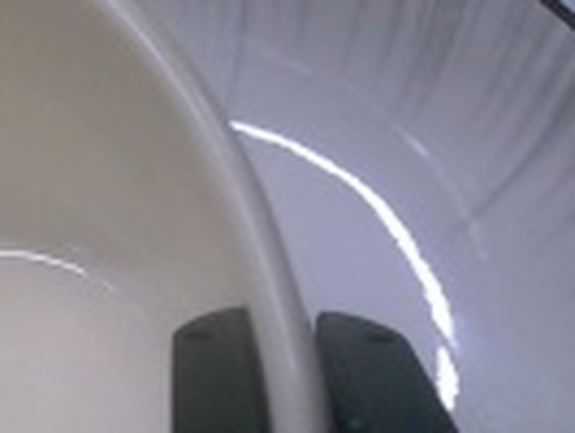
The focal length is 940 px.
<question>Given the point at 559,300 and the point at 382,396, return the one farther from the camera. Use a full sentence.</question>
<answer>Of the point at 559,300 and the point at 382,396, the more distant from the viewpoint is the point at 559,300.</answer>
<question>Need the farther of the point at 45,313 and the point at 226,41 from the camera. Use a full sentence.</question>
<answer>In terms of distance to the camera, between the point at 45,313 and the point at 226,41 the larger belongs to the point at 226,41.</answer>
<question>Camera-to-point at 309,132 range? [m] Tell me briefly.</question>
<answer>The point at 309,132 sits 0.154 metres from the camera.</answer>
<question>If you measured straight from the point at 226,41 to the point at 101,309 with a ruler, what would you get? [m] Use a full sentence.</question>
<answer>The estimated distance from the point at 101,309 to the point at 226,41 is 0.057 metres.</answer>
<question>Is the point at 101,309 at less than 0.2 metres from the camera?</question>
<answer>Yes</answer>
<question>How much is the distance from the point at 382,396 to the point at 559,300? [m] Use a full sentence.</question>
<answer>In the real scene, the point at 382,396 and the point at 559,300 are separated by 0.056 metres, point to point.</answer>
